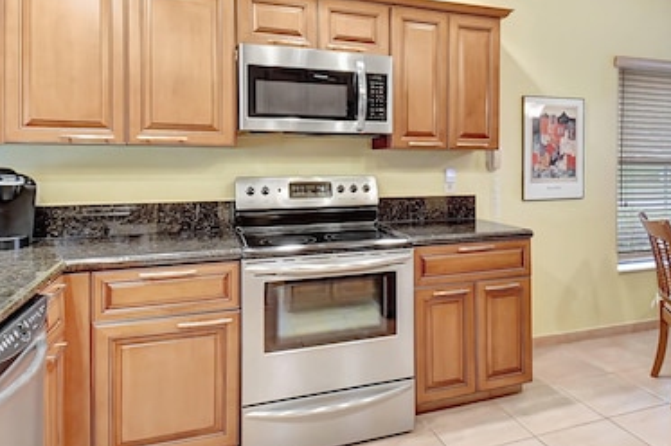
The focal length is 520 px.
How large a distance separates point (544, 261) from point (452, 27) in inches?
70.4

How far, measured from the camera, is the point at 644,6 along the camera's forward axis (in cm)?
356

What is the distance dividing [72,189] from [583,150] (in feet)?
10.5

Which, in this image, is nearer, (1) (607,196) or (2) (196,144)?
(2) (196,144)

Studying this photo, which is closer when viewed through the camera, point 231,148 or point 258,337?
point 258,337

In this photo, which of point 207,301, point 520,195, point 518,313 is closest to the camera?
point 207,301

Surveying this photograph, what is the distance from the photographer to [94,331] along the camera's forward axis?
7.57ft

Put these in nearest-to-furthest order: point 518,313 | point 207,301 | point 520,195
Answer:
point 207,301 → point 518,313 → point 520,195

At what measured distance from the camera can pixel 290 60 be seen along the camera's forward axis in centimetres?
261

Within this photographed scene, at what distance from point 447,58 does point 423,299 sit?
1.37m

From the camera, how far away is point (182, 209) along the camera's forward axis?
9.56 feet

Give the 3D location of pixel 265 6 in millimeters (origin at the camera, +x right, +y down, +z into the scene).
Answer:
(-345, -1097, 2616)

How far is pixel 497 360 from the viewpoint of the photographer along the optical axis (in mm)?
2839

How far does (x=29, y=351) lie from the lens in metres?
1.81

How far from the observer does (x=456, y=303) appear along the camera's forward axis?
274 centimetres

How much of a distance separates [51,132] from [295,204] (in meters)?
1.17

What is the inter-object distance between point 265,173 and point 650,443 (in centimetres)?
237

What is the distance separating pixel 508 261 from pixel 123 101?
2073mm

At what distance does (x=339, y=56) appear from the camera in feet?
8.79

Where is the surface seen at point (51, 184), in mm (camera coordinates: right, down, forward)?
(-1345, -206, 2773)

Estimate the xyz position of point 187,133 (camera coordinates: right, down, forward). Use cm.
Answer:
(-69, -44, 263)

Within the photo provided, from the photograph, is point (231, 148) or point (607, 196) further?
point (607, 196)

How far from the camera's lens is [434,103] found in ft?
9.57
